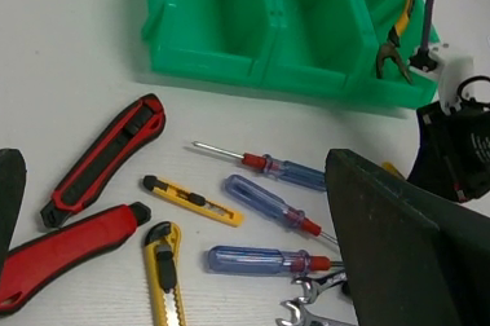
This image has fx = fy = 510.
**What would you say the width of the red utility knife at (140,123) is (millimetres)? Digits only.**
28

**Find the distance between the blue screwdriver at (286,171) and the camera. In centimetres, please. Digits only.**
50.5

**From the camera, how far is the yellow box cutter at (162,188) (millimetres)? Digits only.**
446

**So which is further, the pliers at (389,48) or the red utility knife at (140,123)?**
pliers

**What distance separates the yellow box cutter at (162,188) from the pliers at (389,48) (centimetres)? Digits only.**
34.6

